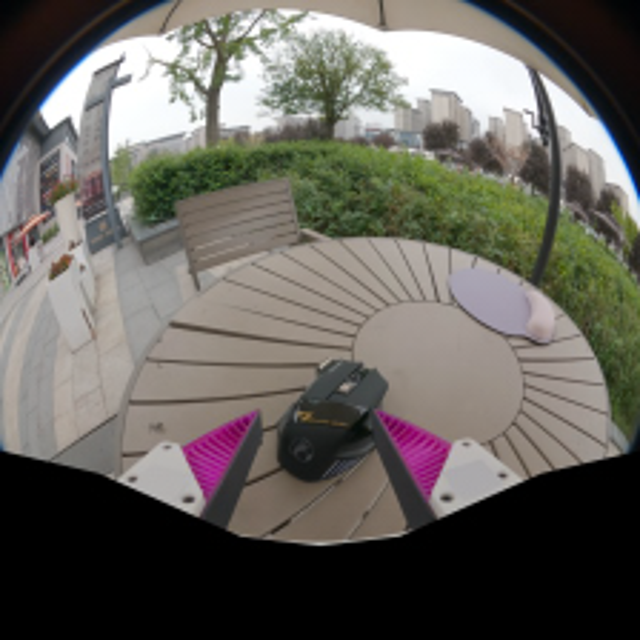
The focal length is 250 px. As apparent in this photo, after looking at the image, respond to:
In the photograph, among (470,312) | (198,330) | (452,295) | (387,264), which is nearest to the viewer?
(198,330)

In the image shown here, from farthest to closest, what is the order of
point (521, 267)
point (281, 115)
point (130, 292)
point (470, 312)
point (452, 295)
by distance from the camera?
1. point (281, 115)
2. point (130, 292)
3. point (521, 267)
4. point (452, 295)
5. point (470, 312)

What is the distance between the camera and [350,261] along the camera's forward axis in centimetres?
49.2

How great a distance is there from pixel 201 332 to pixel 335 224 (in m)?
2.176

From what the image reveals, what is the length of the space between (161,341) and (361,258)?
0.402 metres

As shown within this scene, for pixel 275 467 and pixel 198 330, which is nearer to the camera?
pixel 275 467

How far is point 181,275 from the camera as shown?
0.773 metres

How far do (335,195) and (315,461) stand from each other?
8.258ft

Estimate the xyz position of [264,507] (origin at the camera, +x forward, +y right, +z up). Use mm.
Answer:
(157, -46, -154)

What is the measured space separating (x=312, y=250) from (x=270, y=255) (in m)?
0.095

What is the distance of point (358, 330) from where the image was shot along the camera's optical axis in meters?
0.331

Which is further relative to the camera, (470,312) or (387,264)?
(387,264)

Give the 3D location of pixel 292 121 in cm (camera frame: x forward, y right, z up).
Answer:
(441.5, -64.1, 459.8)

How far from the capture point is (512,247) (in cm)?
117.5

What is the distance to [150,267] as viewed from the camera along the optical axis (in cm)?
231.9

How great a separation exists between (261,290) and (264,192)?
693mm

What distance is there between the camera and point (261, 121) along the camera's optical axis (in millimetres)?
4042

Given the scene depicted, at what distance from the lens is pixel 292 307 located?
1.216 feet

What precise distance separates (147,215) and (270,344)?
10.633 feet

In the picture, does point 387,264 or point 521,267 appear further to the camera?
point 521,267

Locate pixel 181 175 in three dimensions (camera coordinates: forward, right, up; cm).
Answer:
(233.8, -171.3, 176.8)

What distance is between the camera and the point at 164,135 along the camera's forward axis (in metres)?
3.058

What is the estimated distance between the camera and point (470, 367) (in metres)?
0.271
